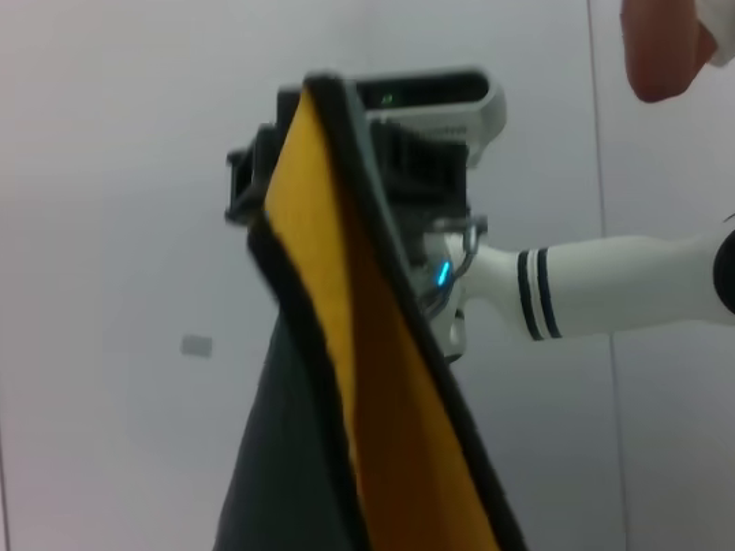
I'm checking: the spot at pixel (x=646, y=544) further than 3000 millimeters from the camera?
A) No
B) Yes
A
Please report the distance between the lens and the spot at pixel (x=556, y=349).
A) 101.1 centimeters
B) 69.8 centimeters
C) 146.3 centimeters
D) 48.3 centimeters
C
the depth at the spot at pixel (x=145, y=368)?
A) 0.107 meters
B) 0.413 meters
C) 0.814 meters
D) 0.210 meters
C
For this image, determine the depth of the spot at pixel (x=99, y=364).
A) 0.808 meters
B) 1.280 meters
A
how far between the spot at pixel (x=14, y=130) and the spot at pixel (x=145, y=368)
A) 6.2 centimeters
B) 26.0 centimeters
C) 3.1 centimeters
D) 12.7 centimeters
B
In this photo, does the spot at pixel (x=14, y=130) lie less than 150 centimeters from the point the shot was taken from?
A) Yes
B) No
A
